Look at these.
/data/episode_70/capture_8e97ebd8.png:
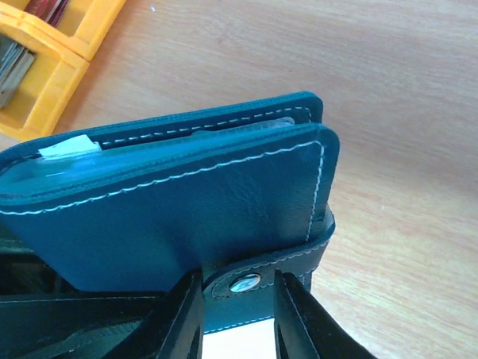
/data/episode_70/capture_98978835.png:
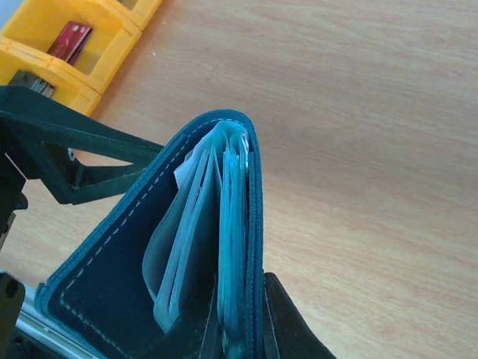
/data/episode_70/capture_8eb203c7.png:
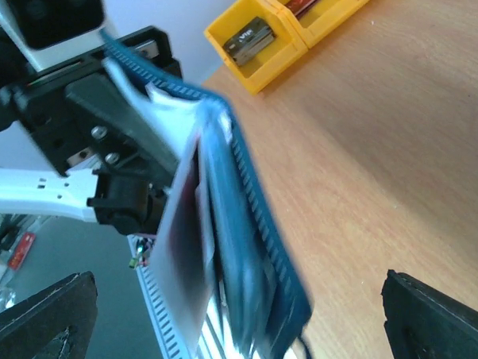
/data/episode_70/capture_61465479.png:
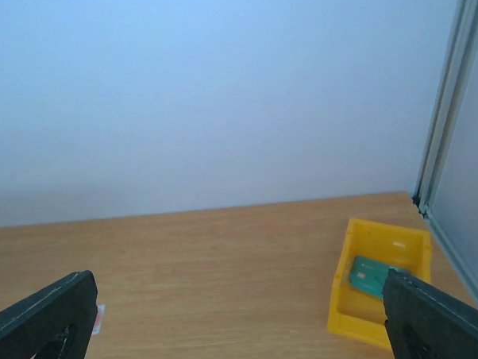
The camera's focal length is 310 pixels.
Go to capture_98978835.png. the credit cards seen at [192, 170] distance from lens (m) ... 0.097
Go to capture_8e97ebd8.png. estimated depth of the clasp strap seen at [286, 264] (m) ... 0.097
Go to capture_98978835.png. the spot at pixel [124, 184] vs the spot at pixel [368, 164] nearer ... spot at pixel [124, 184]
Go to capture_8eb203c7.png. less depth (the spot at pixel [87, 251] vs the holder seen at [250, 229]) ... holder seen at [250, 229]
